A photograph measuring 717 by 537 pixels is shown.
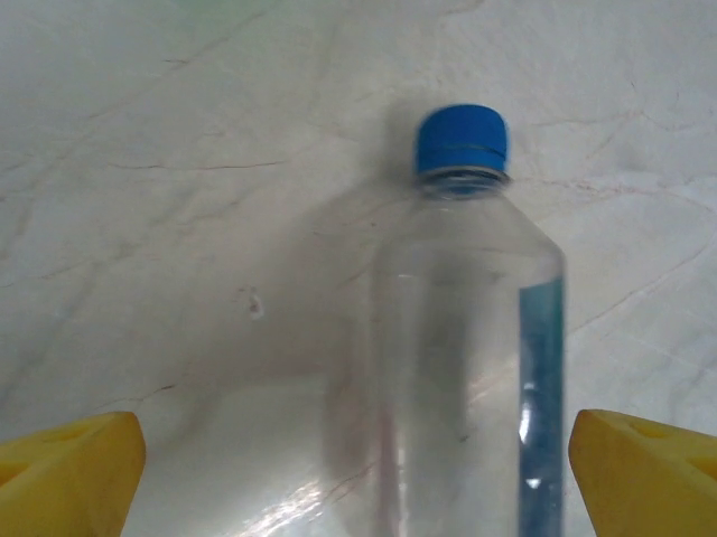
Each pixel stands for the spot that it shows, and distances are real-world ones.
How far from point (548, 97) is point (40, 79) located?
19.4 cm

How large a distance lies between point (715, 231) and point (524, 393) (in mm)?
125

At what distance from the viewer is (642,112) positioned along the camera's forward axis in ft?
0.649

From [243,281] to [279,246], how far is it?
0.018 metres

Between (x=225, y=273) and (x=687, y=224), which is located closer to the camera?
(x=225, y=273)

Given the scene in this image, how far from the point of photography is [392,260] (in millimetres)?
166

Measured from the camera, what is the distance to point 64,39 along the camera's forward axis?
15.0cm

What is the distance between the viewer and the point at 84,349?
142 millimetres

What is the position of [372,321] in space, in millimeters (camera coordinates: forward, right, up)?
(162, 7, -19)

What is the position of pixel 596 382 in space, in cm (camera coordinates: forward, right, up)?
(18.0, 10.1, -4.6)

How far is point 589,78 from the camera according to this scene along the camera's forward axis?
193 millimetres

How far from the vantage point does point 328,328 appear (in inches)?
6.26

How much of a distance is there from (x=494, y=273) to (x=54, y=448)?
14.3 cm

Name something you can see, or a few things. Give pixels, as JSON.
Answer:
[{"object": "clear blue-capped bottle", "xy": [465, 337]}]

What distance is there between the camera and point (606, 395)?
180 millimetres

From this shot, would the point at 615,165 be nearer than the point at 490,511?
No

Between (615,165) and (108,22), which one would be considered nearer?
(108,22)

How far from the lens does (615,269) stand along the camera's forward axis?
18.7 centimetres
